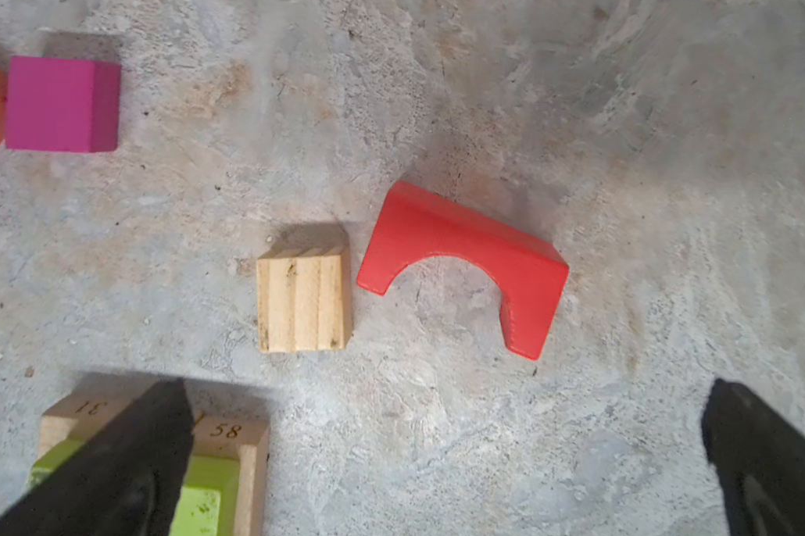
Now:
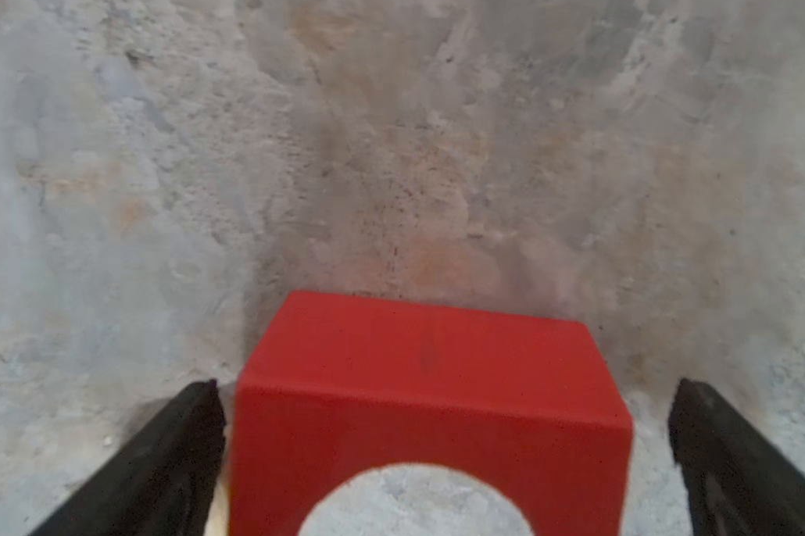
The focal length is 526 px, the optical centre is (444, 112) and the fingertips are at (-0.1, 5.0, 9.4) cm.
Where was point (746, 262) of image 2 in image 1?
[647, 236]
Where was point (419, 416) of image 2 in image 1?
[468, 235]
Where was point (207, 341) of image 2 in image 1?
[342, 196]
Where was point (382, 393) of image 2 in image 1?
[452, 219]
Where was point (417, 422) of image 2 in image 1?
[466, 238]
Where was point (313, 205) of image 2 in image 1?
[422, 137]
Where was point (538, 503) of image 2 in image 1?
[516, 290]
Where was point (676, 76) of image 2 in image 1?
[629, 123]
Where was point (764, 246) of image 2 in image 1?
[659, 230]
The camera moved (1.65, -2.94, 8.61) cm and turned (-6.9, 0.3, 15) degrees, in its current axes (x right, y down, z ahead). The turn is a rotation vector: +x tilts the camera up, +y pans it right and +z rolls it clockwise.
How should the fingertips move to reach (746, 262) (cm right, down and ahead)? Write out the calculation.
In image 1: (647, 236)
Lens distortion: small
Corrected for the turn = (647, 236) rotated by (6.9, -0.3, -15) degrees = (658, 116)
Parallax in y = 116 - 262 = -146 px
Pixels from centre = 116 - 112 = 4 px
Depth = (focal length × move down - pixels from centre × move ahead) / parallax = (526 × (-2.94) - 4 × 8.61) / (-146) = (-1546.44 - 34.44) / (-146) = -1580.88 / (-146) = 10.8 cm
Right of the camera ≈ 6.2 cm
Down from the camera ≈ 2.9 cm
Offset = (right, down, depth) - fingertips = (6.2, 2.9, 10.8) - (-0.1, 5.0, 9.4) = (6.3, -2.1, 1.4) cm
Is that point where the fingertips would close? no
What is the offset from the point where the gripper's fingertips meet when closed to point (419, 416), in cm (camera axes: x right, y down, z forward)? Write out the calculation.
In image 1: (468, 235)
Lens distortion: small
Corrected for the turn = (468, 235) rotated by (6.9, -0.3, -15) degrees = (487, 161)
Parallax in y = 161 - 416 = -255 px
Pixels from centre = 161 - 112 = 49 px
Depth = (focal length × move down - pixels from centre × move ahead) / parallax = (526 × (-2.94) - 49 × 8.61) / (-255) = (-1546.44 - 421.89) / (-255) = -1968.33 / (-255) = 7.7 cm
Right of the camera ≈ -0.4 cm
Down from the camera ≈ 4.2 cm
Offset = (right, down, depth) - fingertips = (-0.4, 4.2, 7.7) - (-0.1, 5.0, 9.4) = (-0.3, -0.8, -1.7) cm
Is that point where the fingertips would close? maybe
